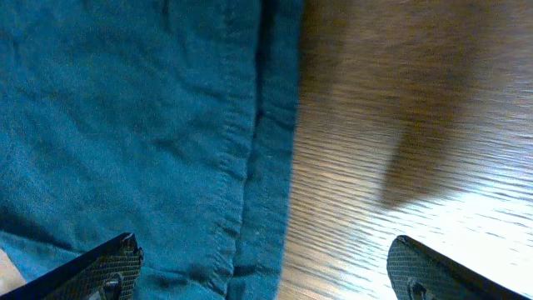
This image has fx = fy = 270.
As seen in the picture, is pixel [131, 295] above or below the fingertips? Below.
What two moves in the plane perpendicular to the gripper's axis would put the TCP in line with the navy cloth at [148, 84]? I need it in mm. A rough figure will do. 57 millimetres to the left, 45 millimetres up.
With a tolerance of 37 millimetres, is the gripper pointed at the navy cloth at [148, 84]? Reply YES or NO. NO.
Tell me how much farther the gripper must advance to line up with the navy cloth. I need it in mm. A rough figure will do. About 61 millimetres.
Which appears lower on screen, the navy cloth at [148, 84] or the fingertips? The fingertips.
